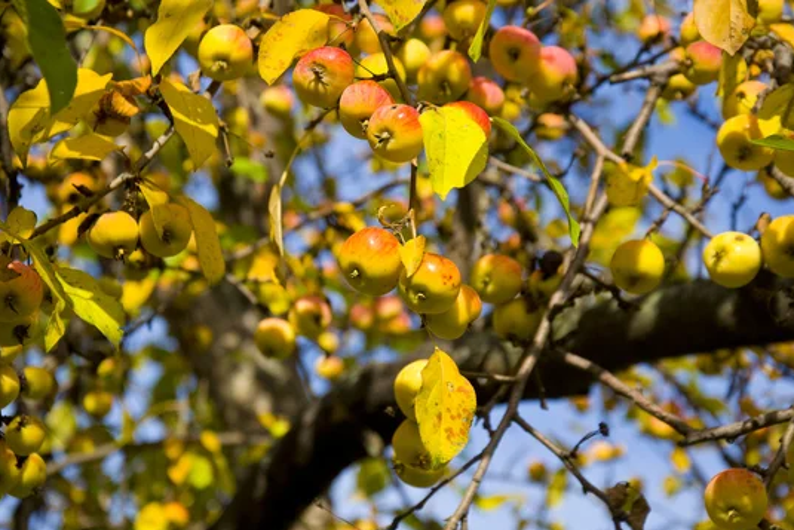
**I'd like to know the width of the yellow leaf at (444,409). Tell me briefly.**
About 1.2 inches across.

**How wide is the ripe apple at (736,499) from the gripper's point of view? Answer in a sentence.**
It's about 1.4 inches across.

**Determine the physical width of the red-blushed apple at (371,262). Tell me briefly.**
Somewhere near 1.2 inches.

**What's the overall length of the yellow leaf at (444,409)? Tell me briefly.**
Looks like 2.2 inches.

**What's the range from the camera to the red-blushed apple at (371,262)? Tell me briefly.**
Roughly 29.2 inches.

